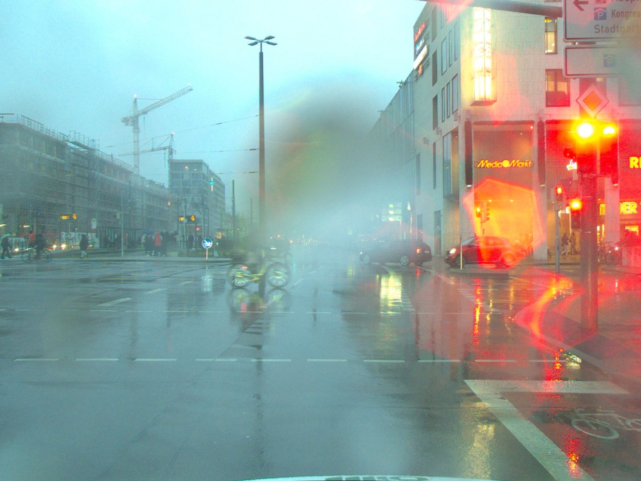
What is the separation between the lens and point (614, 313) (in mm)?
12368

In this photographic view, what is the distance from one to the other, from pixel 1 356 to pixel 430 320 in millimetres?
49301

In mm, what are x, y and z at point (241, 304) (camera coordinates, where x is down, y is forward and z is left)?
(1751, 18631, 2247)

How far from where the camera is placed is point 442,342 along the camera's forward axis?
55.3m

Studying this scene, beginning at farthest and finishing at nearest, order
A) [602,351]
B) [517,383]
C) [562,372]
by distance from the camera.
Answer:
[602,351]
[562,372]
[517,383]

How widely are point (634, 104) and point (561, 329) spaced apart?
39820 millimetres

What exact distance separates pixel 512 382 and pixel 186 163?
113 ft

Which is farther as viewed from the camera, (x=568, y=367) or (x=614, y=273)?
(x=614, y=273)

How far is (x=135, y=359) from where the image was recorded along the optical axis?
8.00m

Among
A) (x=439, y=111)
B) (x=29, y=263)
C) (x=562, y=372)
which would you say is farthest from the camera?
(x=439, y=111)

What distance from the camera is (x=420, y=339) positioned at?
2206 inches

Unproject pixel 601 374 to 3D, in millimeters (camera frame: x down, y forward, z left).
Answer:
(1439, 7217, -3183)

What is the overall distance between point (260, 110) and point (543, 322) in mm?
36378

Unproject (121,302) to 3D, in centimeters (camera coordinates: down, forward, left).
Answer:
(129, 1439, 437)

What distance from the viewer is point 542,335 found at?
10.2 m

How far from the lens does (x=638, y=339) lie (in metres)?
9.73

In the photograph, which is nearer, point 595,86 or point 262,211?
point 595,86

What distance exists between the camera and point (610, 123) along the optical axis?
4464 cm

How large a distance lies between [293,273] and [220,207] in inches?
853

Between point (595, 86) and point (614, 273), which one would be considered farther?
point (614, 273)

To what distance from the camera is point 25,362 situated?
25.7 feet

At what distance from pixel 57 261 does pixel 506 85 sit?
3333 centimetres

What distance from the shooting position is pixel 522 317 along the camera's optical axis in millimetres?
12429
